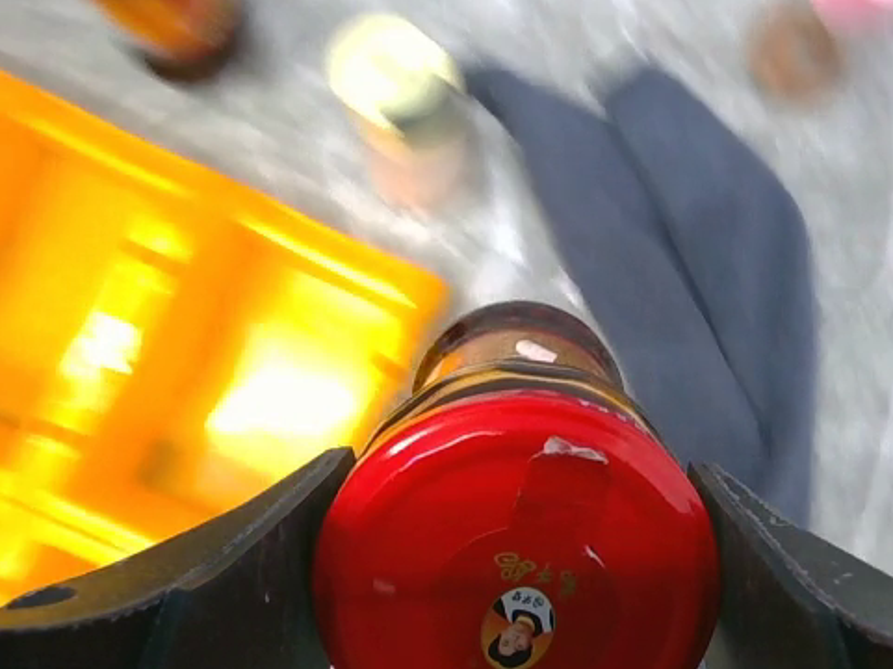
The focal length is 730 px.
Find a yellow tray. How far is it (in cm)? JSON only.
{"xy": [179, 337], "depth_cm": 36.9}
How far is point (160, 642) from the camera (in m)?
0.073
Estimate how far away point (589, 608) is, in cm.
11.4
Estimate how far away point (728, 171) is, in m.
0.421
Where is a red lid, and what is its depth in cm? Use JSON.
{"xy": [517, 560], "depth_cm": 11.1}
